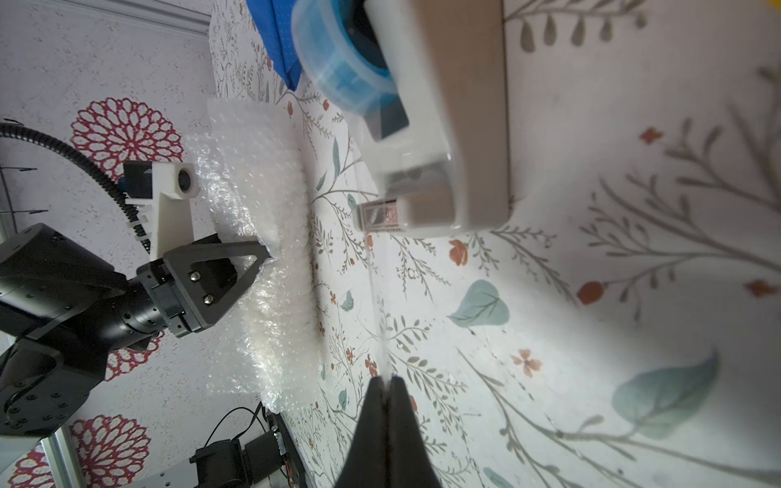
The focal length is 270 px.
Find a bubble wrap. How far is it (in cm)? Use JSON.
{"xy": [248, 165], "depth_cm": 20.7}
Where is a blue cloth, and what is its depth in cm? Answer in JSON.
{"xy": [283, 58], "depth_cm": 21.2}
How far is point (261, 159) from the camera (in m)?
0.212
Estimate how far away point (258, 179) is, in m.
0.212
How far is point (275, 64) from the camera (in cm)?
21.8
